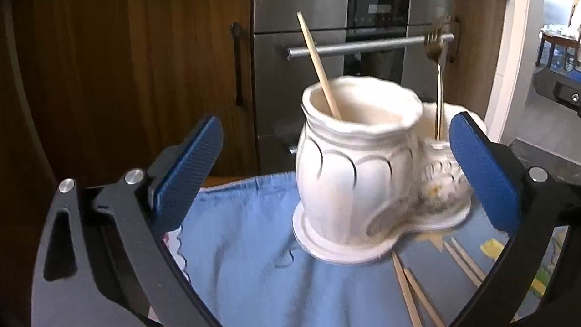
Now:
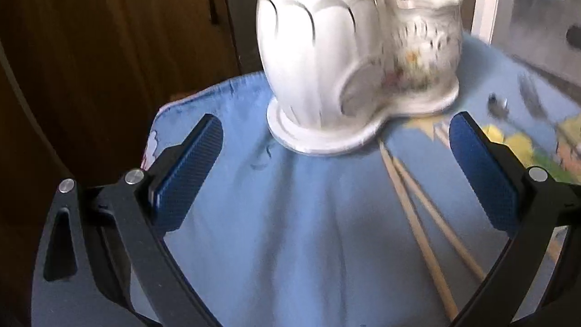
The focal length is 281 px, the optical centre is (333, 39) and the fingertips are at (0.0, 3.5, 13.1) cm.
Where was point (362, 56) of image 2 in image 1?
[393, 198]
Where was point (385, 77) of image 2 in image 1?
[409, 207]
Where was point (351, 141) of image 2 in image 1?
[369, 254]
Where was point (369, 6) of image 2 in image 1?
[406, 156]
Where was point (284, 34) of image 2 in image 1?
[326, 177]
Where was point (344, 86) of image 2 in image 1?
[374, 219]
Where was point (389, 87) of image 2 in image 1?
[410, 212]
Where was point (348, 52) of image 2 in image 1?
[382, 195]
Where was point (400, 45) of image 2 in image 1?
[425, 180]
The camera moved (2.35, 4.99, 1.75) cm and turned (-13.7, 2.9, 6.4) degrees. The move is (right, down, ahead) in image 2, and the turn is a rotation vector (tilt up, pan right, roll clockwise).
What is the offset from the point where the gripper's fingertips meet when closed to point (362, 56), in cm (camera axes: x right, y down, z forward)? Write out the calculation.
Match in image 1: (393, 198)
Lens distortion: too large to triangulate
Estimated depth ≈ 17.1 cm
Right of the camera = (x − centre x) × depth / focal length = (362 − 333) × 17.1 / 281 = 1.8 cm
Down from the camera = (y − centre y) × depth / focal length = (56 − 39) × 17.1 / 281 = 1.0 cm
From the fingertips = (right, down, depth) − fingertips = (1.8, 1.0, 17.1) − (0.0, 3.5, 13.1) = (1.8, -2.5, 4.0) cm
If I closed now, would that point be between the fingertips? no
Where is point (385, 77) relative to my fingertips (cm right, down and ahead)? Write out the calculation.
Match in image 1: (409, 207)
Lens distortion: too large to triangulate
Estimated depth ≈ 19.6 cm
Right of the camera = (x − centre x) × depth / focal length = (385 − 333) × 19.6 / 281 = 3.6 cm
Down from the camera = (y − centre y) × depth / focal length = (77 − 39) × 19.6 / 281 = 2.7 cm
From the fingertips = (right, down, depth) − fingertips = (3.6, 2.7, 19.6) − (0.0, 3.5, 13.1) = (3.6, -0.8, 6.5) cm
If I closed now, would that point be between the fingertips? no
